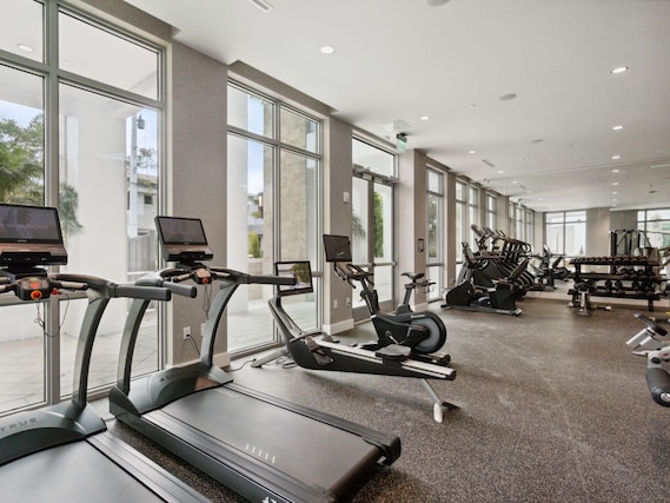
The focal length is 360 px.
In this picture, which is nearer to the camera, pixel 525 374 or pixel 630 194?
pixel 525 374

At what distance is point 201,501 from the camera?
162cm

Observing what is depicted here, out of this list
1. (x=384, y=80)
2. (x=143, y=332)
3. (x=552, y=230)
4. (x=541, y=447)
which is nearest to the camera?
(x=541, y=447)

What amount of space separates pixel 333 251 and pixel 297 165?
6.00ft

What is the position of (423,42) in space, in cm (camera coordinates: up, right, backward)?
(199, 84, -351)

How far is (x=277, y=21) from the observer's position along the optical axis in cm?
316

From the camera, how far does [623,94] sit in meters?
4.65

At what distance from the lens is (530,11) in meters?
3.02

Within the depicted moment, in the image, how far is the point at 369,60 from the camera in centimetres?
385

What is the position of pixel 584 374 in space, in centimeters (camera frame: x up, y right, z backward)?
(-123, 250, -374)

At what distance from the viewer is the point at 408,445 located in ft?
7.70

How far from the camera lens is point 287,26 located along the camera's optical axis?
10.6 ft

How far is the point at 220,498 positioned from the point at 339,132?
492cm

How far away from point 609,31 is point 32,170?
494cm

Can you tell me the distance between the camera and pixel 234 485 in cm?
183

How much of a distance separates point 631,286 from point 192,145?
872 centimetres

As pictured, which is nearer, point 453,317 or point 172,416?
point 172,416

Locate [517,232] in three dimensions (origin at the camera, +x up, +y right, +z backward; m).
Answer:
(0.45, 4.36, -8.88)

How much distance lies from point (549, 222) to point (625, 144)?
1.90 meters

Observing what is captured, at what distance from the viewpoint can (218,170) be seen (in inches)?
149

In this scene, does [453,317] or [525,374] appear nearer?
[525,374]

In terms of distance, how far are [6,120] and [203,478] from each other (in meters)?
2.83

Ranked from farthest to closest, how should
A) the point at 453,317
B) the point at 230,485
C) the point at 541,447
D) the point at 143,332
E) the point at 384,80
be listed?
the point at 453,317, the point at 384,80, the point at 143,332, the point at 541,447, the point at 230,485
